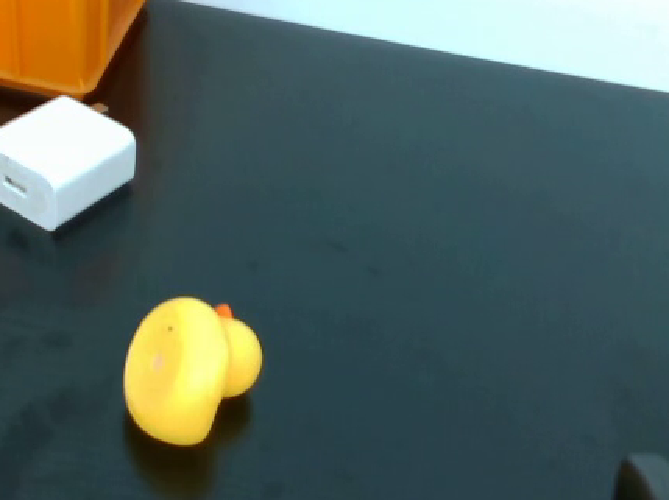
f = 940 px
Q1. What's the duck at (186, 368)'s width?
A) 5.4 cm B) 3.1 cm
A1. A)

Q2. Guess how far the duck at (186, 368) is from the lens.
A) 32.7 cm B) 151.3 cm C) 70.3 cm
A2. A)

